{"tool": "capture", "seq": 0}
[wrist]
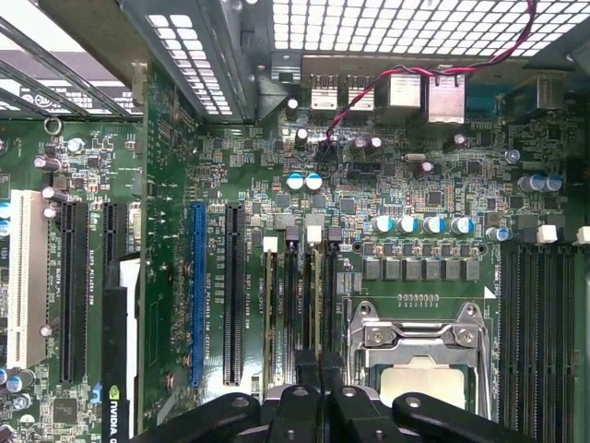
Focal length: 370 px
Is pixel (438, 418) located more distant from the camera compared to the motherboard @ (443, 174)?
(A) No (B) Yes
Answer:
A
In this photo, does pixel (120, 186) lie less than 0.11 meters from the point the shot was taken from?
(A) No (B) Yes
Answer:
A
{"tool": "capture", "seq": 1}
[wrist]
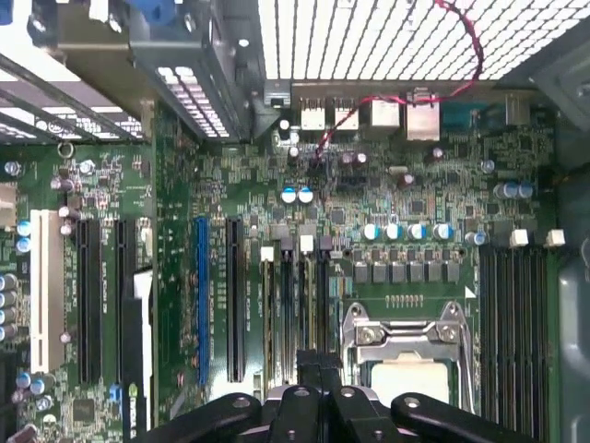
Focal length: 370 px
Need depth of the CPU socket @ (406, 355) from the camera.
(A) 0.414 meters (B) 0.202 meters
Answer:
B
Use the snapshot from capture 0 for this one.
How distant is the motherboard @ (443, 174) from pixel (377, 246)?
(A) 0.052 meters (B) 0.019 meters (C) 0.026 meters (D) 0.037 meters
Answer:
A
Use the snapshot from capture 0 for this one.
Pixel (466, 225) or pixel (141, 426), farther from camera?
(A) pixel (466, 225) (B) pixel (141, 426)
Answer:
A
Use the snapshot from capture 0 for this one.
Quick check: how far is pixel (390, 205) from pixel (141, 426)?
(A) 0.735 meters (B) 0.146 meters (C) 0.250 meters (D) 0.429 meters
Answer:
B
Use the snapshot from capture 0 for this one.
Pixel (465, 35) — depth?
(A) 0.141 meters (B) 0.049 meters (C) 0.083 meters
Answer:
A
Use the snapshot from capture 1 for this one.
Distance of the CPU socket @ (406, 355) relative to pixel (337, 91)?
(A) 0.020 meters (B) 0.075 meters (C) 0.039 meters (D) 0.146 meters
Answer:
D
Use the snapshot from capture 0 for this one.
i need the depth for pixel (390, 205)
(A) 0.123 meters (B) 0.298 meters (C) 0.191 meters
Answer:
C
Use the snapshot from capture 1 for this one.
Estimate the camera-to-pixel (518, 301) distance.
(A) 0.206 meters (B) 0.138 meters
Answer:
A
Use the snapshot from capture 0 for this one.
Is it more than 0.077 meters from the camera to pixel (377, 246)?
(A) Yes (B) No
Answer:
A
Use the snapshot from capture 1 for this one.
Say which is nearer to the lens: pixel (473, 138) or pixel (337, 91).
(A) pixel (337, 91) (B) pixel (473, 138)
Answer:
A
